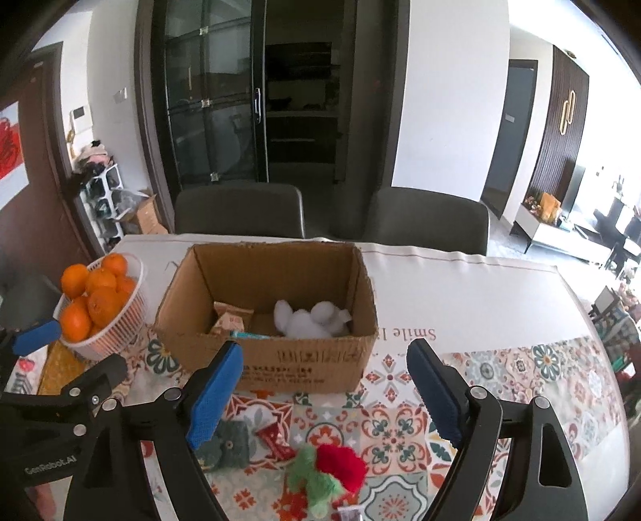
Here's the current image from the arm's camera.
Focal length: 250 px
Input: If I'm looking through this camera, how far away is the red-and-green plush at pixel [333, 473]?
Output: 19.3 cm
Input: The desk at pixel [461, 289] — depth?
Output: 48.3 cm
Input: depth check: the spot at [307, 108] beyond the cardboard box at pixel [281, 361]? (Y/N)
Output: Y
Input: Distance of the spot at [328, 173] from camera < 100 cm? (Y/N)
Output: N
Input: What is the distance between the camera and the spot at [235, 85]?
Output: 101.7 cm
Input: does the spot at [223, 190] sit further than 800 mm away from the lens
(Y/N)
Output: N
